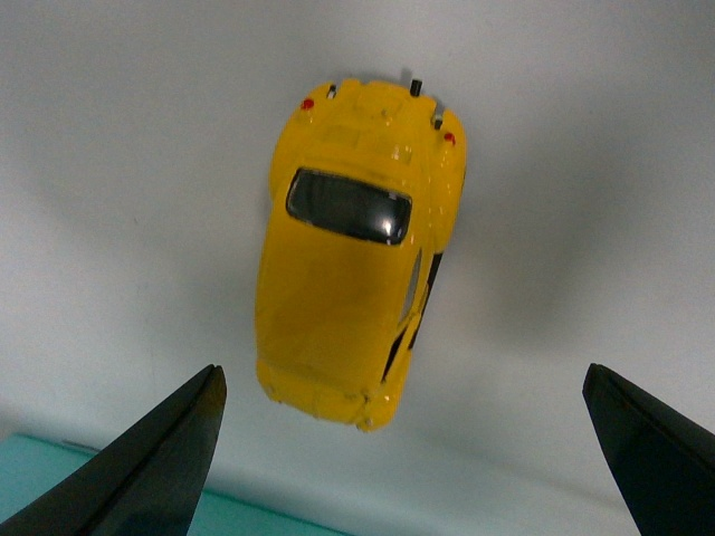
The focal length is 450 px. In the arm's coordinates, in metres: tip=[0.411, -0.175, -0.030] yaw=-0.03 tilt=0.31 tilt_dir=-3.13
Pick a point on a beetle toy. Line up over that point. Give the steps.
Beetle toy: at (352, 257)
Spot straight below the gripper: (396, 368)
Gap right in the image: about -0.010 m
Gap up in the image: about 0.028 m
Image right, in the arm's axes = (cos(yaw), sin(yaw)) = (cos(-0.03), sin(-0.03)) = (1.000, -0.030)
Image up, in the arm's axes = (-sin(yaw), cos(yaw)) = (0.030, 1.000)
Move = gap right * image right + gap up * image up = -0.010 * (1.000, -0.030) + 0.028 * (0.030, 1.000) = (-0.009, 0.028) m
Target = tip + move = (0.411, -0.175) + (-0.009, 0.028) = (0.402, -0.147) m
Length of the move = sqrt((-0.009)^2 + 0.028^2) = 0.029 m
Lined up before the move (within 0.02 m)? 0.029 >= 0.02, so no
